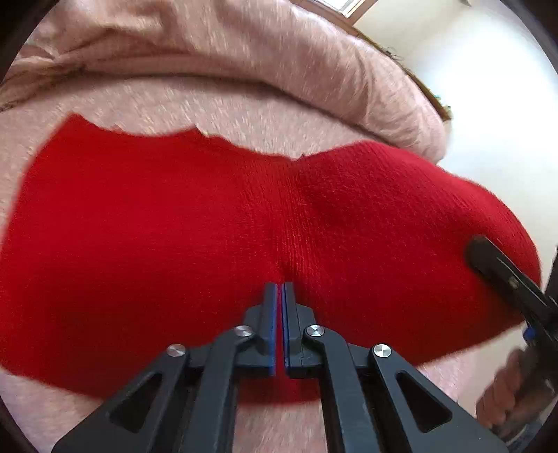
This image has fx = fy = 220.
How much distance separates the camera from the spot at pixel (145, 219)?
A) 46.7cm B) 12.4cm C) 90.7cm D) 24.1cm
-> B)
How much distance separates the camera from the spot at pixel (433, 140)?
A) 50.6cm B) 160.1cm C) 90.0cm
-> A)
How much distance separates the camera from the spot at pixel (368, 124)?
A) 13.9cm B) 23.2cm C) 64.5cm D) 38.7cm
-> D)
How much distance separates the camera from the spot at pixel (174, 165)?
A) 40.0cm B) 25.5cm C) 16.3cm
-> C)
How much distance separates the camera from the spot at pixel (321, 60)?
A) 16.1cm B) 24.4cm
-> B)
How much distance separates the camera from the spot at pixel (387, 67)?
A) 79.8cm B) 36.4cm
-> B)
